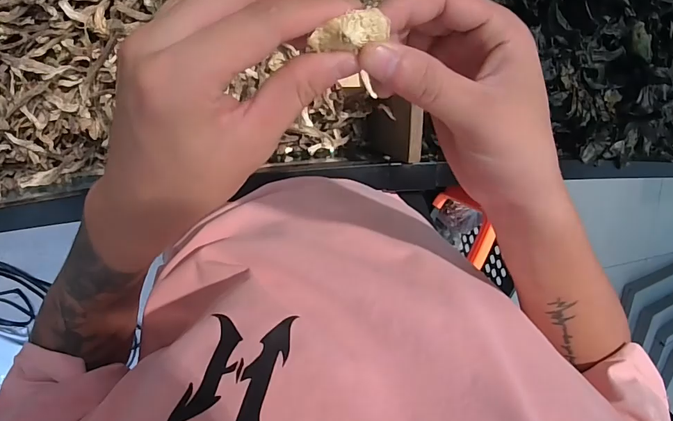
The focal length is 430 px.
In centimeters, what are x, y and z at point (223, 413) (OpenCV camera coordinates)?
(-4.9, 9.2, 17.4)

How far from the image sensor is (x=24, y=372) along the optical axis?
242 mm

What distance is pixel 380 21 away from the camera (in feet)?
0.508

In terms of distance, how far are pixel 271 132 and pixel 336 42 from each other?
1.75 inches

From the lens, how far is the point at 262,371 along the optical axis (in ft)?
0.648

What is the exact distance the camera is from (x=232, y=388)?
187 mm

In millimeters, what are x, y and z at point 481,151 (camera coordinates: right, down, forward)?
(62, -26, 173)

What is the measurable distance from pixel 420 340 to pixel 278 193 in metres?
0.199

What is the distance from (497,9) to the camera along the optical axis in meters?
0.166

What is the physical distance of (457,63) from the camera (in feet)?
0.626

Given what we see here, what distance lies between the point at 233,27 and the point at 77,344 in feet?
0.745

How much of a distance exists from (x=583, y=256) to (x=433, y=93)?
0.152 meters

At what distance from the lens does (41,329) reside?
0.237 metres

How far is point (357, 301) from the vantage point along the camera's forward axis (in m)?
0.253

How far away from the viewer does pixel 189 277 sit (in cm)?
31.8

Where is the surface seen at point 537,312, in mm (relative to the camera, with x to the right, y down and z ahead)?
(149, 68, 279)
